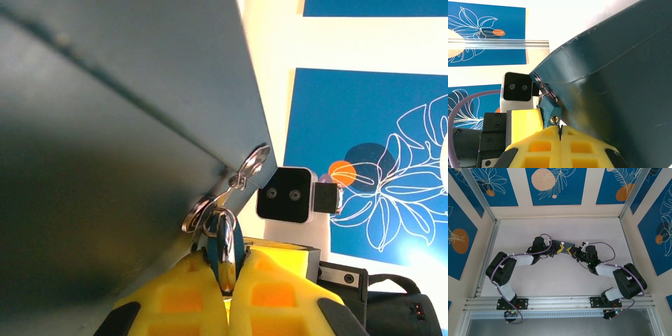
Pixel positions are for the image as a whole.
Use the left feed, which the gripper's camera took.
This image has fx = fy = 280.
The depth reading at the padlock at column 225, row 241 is 8 centimeters.
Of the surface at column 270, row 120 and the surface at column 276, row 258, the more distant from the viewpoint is the surface at column 270, row 120.
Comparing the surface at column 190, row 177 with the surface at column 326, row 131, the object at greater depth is the surface at column 326, row 131.
